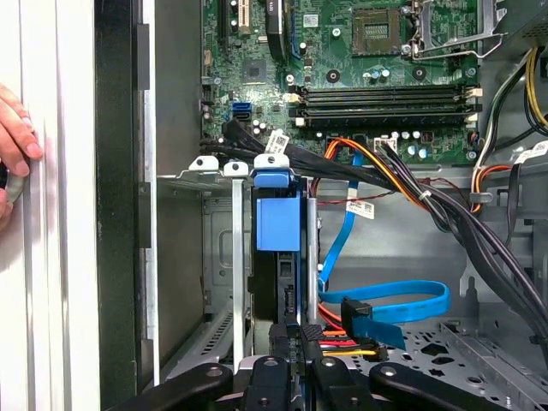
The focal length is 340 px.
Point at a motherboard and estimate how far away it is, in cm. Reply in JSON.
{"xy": [320, 70], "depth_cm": 30.6}
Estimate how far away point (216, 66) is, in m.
0.31
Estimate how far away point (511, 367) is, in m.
0.23
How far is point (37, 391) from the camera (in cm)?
35.3
